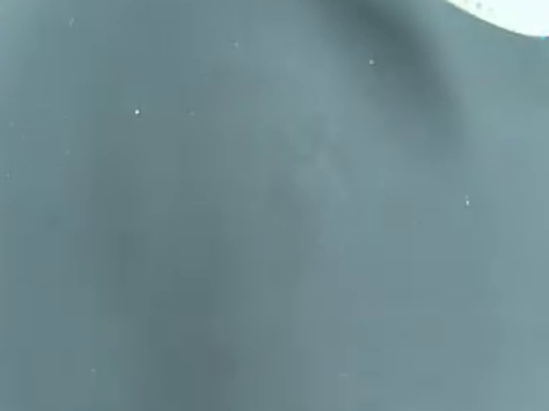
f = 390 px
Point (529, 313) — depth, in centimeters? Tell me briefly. The distance from the camera to point (529, 313) is 28.9 cm.
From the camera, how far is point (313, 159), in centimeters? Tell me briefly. Point (313, 159) is at a depth of 26.6 cm.
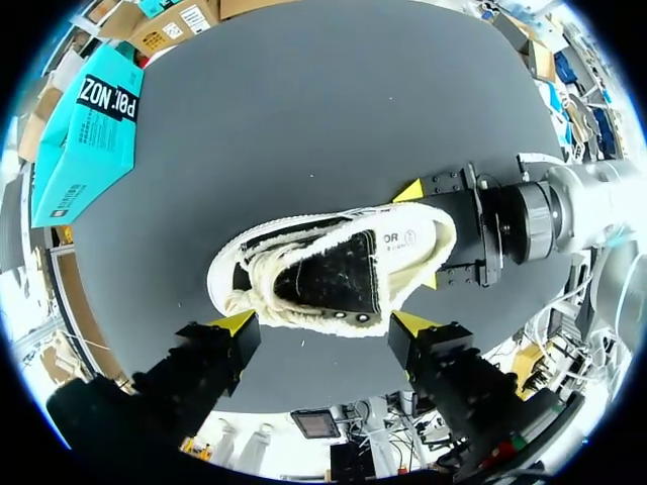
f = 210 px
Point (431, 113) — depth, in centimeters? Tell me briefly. The distance from the camera to point (431, 113) is 21.8 cm.
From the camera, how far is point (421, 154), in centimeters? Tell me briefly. Point (421, 154) is at a depth of 22.4 cm.
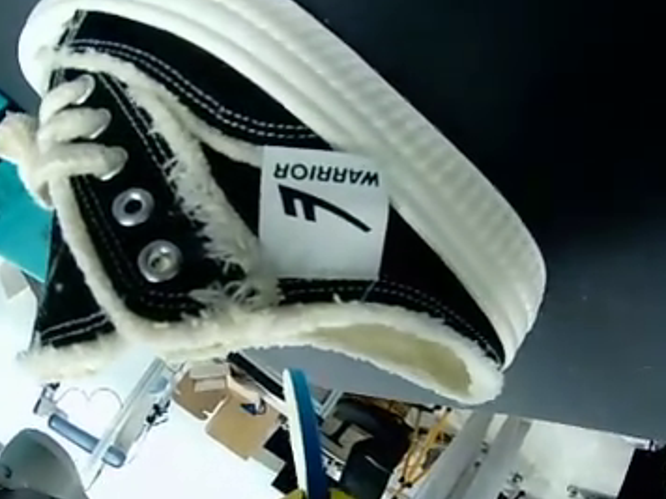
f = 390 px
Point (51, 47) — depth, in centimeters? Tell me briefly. The distance from the camera to point (51, 47) is 9.7 cm.
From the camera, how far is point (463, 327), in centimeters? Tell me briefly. Point (463, 327) is at a depth of 11.3 cm.
